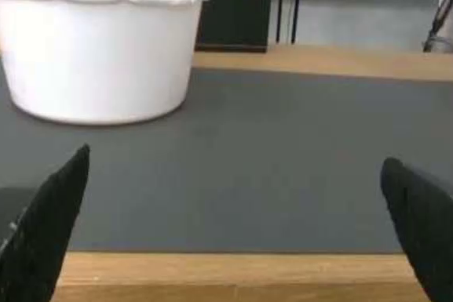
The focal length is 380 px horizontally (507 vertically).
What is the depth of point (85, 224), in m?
0.25
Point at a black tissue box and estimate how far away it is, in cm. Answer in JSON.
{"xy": [235, 16], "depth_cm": 69.1}
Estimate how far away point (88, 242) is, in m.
0.23
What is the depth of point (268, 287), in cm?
22.0
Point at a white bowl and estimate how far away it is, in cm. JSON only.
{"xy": [91, 56], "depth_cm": 34.4}
